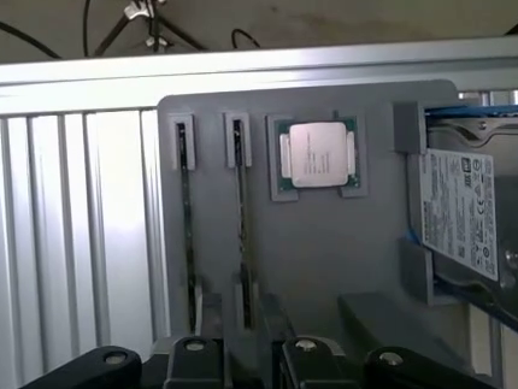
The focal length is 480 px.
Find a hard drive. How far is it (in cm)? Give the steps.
Position in the image: (504, 220)
Endpoints: (499, 118), (499, 318)
Span in pixels = 318 - 118 = 200 px
True span ≈ 9.8 cm
Depth = focal length · true span / span in pixels = 480 · 9.8 / 200 = 23.5 cm
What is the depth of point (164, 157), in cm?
32.3
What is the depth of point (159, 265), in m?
0.330
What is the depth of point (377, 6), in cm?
118.7
